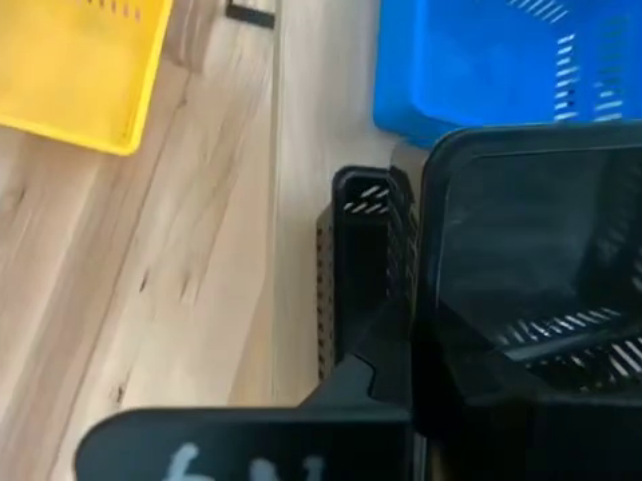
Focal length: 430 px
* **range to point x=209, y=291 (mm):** 334
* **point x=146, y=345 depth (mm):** 317
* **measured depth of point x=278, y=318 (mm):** 202
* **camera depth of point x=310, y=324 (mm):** 206
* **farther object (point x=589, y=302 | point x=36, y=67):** point x=36, y=67
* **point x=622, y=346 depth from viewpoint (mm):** 160
